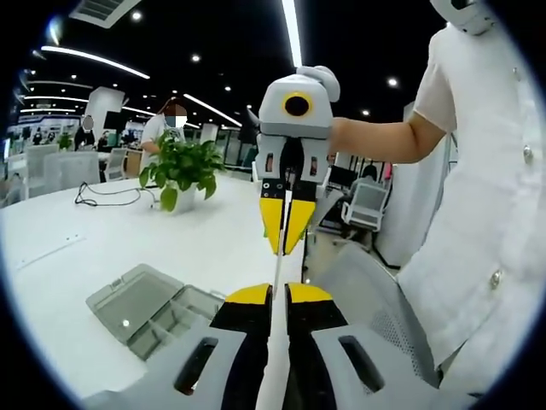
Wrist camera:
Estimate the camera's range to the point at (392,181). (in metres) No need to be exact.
2.49 m
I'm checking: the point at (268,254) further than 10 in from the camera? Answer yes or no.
Yes
